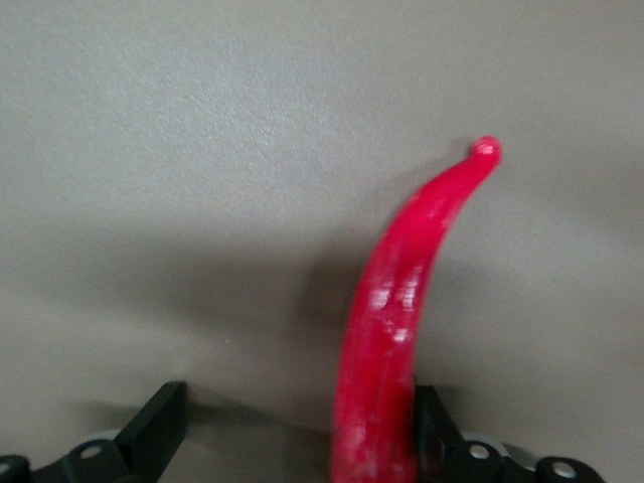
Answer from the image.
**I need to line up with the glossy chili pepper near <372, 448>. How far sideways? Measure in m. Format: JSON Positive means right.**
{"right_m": 0.026}

